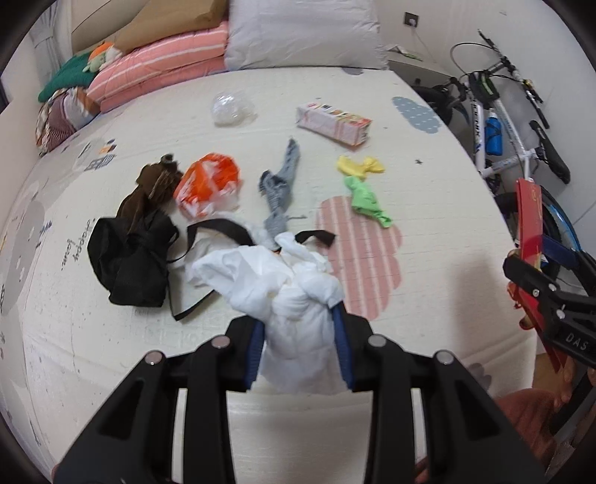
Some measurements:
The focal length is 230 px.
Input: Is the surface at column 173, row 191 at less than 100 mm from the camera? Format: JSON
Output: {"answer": false}
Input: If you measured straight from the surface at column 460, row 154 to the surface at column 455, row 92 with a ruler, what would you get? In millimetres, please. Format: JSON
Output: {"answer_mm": 655}
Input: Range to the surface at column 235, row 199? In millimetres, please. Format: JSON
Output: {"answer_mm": 288}
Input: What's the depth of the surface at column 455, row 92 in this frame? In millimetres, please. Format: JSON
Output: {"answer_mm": 648}
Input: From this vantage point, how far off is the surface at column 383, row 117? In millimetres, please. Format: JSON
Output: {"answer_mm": 394}
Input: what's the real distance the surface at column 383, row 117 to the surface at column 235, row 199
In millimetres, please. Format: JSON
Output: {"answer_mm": 338}
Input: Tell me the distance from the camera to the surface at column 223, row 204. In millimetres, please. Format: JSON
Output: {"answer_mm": 270}
